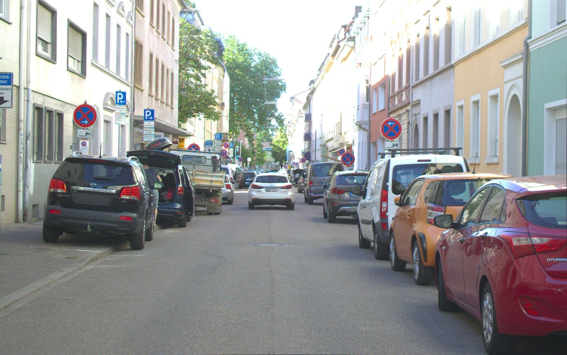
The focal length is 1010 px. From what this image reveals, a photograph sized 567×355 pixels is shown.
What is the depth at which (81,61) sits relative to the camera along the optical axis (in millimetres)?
31957

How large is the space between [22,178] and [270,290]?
44.7 ft

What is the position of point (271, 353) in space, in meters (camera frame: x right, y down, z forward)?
(-0.08, 1.45, 8.26)

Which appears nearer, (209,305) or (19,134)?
(209,305)

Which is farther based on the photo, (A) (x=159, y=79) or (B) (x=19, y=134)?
(A) (x=159, y=79)

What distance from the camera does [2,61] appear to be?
21020 millimetres

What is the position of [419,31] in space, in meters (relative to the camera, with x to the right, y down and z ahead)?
(5.74, -5.87, 42.15)

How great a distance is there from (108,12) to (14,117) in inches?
513

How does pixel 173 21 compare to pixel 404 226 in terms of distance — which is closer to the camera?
pixel 404 226

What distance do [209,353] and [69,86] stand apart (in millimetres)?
22044

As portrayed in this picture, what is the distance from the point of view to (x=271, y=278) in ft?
45.6

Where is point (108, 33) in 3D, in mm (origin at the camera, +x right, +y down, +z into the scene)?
(-6188, -4960, 36108)

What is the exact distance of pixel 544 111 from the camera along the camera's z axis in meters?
22.4

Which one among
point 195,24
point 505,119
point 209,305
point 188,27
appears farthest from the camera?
point 195,24

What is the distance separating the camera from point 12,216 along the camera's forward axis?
77.4ft

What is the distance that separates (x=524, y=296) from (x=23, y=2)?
18898mm

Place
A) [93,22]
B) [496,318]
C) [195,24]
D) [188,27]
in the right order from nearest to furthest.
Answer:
1. [496,318]
2. [93,22]
3. [188,27]
4. [195,24]

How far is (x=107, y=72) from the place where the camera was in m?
36.0

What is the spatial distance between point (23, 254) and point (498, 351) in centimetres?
987

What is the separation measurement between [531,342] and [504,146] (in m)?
19.7

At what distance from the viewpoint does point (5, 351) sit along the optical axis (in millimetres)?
8485

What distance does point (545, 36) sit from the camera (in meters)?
22.5

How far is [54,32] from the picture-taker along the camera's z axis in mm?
27586
